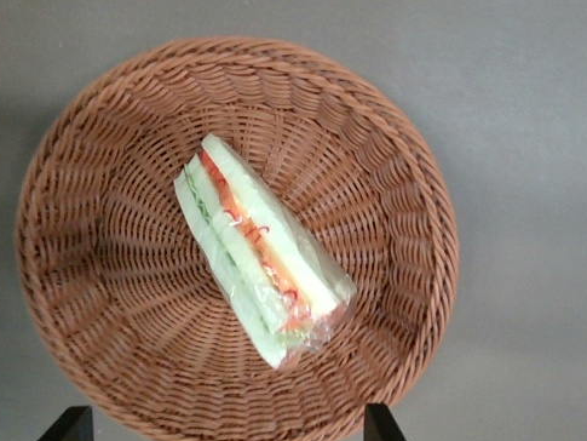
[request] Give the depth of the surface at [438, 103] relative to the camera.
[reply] 33.3cm
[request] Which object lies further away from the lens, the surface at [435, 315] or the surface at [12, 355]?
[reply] the surface at [12, 355]
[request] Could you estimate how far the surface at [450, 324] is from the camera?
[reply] 37.3cm
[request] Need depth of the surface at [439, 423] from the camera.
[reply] 39.5cm
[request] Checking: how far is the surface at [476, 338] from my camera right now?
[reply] 37.5cm
